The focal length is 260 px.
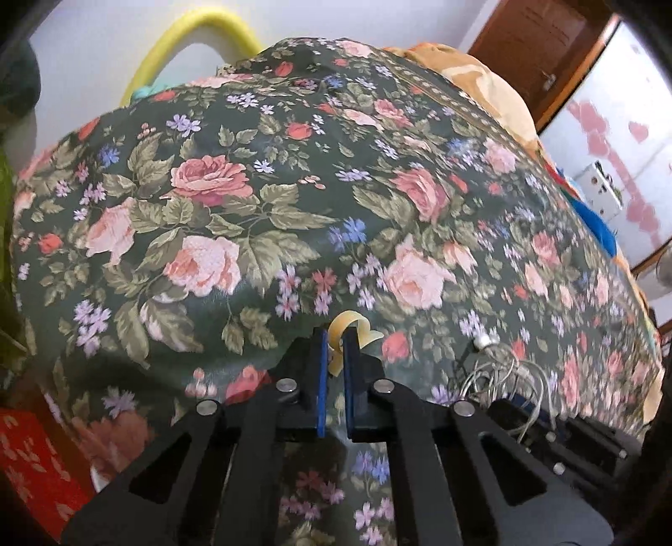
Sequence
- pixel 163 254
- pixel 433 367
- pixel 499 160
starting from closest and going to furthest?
pixel 163 254, pixel 433 367, pixel 499 160

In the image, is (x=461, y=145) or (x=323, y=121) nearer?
(x=323, y=121)

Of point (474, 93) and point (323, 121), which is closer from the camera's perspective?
point (323, 121)

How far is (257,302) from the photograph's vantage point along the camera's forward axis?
0.105 m

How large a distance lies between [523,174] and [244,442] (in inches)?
15.72

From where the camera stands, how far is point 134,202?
0.366ft

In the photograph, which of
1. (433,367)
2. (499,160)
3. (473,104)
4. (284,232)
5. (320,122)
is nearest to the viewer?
(284,232)

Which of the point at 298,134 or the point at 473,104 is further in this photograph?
the point at 473,104

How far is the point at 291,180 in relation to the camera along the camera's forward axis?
0.529 ft

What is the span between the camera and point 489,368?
15.6cm

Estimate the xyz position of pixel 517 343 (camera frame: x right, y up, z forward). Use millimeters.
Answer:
(155, -63, 176)

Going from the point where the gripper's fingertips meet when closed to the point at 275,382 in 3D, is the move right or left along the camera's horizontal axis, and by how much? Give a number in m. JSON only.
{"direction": "left", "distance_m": 0.020}

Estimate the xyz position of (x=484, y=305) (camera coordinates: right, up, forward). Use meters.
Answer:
(0.119, -0.028, 0.184)

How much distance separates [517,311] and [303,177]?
21.6cm

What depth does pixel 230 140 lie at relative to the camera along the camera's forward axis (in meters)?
0.154

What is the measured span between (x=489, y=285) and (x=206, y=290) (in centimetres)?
21.1

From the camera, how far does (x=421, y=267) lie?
0.180 m

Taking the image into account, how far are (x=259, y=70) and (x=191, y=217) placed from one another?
0.286 m

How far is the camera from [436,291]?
17.4cm

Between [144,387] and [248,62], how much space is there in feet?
1.264

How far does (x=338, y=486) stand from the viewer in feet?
0.320

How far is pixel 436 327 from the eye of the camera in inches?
6.30

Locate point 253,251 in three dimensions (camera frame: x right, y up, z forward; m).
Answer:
(-0.037, 0.009, 0.111)

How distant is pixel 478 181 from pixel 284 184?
0.251 metres

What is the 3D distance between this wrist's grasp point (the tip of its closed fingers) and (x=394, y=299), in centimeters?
5.0

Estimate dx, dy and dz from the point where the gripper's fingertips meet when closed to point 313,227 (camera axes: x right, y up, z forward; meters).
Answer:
(-0.012, 0.057, 0.000)

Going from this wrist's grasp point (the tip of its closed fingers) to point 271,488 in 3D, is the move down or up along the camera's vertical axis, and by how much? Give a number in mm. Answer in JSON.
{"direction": "down", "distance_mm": 16}
